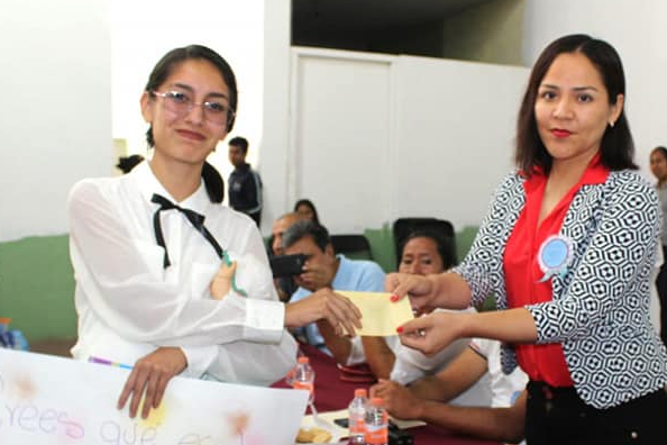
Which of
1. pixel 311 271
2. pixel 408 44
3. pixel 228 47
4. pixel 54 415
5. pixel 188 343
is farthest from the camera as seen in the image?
pixel 408 44

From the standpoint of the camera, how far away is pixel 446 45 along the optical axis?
1060 centimetres

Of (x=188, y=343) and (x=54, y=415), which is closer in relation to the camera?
(x=54, y=415)

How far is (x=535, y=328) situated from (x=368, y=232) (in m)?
6.36

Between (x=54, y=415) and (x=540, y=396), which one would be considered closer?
(x=54, y=415)

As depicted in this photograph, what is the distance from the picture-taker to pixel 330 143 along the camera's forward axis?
25.4 feet

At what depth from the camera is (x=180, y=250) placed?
5.51 feet

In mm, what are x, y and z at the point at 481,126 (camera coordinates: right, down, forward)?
(1568, -1017, 8167)

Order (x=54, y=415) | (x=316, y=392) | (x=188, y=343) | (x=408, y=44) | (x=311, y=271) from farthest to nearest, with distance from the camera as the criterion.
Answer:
(x=408, y=44) > (x=311, y=271) > (x=316, y=392) > (x=188, y=343) > (x=54, y=415)

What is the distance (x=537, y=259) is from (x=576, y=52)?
46cm

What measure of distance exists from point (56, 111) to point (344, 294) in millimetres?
5702

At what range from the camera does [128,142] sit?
10462 millimetres

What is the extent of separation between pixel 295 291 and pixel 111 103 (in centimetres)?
367

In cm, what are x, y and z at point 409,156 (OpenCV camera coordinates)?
(78, -67, 795)

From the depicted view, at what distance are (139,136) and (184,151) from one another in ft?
29.8

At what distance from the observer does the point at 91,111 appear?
22.7 feet

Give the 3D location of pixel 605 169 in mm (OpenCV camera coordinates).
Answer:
(617, -122, 1714)

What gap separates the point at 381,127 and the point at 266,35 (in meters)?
1.44

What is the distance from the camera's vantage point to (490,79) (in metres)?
8.17

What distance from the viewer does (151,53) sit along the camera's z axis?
34.8 feet

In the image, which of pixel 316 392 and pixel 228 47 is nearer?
pixel 316 392

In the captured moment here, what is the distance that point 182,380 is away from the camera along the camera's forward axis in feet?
4.18

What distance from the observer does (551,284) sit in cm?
166
